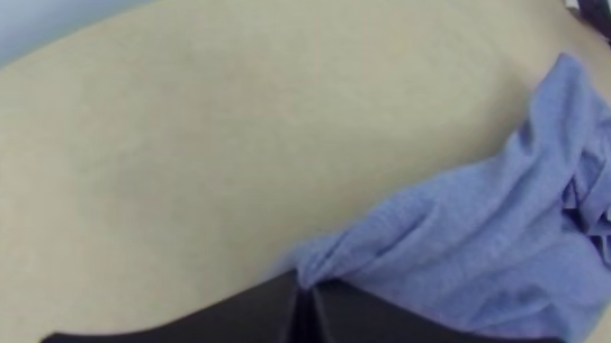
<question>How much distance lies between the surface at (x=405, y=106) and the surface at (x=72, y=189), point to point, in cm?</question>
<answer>26.8 centimetres.</answer>
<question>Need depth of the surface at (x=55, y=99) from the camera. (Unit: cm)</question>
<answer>25.7 centimetres.</answer>
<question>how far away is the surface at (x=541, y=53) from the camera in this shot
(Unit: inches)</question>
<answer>16.3 inches.</answer>
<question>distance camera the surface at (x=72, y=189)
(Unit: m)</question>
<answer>0.232 metres.</answer>
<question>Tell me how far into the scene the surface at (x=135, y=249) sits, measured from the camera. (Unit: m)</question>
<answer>0.226 metres.</answer>
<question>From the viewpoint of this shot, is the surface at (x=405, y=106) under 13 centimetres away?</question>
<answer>No.</answer>
